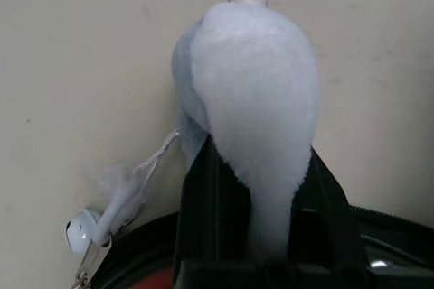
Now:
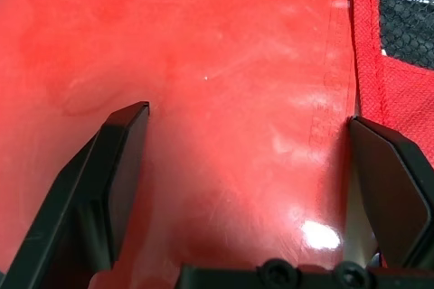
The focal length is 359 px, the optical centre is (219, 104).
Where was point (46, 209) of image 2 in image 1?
on the gripper
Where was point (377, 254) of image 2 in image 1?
out of view
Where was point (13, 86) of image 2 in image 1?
out of view
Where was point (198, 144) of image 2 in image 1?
out of view
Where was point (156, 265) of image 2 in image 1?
out of view
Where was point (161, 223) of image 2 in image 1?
out of view
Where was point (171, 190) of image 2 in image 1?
out of view
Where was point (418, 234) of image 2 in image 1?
on the gripper
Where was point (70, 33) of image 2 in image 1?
out of view
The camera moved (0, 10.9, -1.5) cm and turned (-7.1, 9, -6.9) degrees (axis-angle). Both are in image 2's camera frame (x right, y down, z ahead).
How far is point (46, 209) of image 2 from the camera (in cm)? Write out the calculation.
Same point in image 1: it moves with the camera, so can't triangulate
Depth ≈ 7.5 cm
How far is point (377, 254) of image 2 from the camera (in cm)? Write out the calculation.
Same point in image 1: out of view, so can't triangulate
Depth ≈ 13.4 cm
